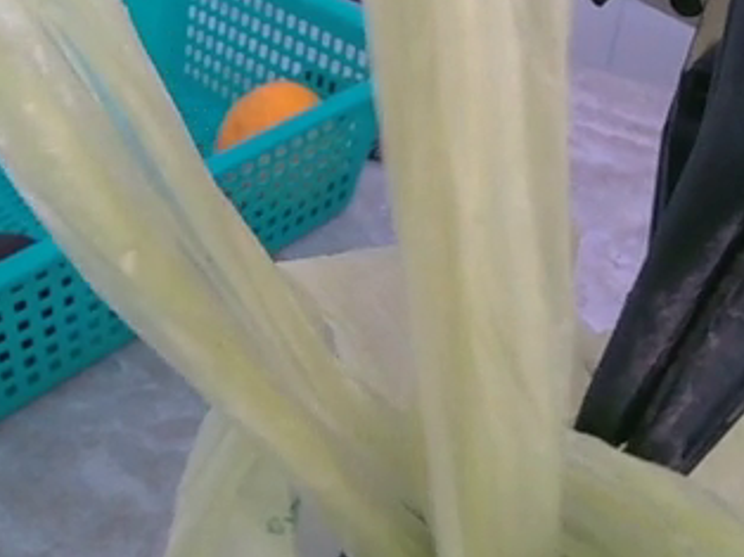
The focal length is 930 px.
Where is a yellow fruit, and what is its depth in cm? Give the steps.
Pixel: (283, 95)
Edge pixels: (221, 128), (304, 87)
Apparent size = sqrt((304 - 221)^2 + (128 - 87)^2) = 93 px
Physical size ≈ 5.1 cm
Distance = focal length * physical size / apparent size = 930 * 5.1 / 93 = 51.0 cm
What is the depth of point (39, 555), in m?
0.37
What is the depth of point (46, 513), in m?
0.39
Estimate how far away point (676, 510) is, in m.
0.07
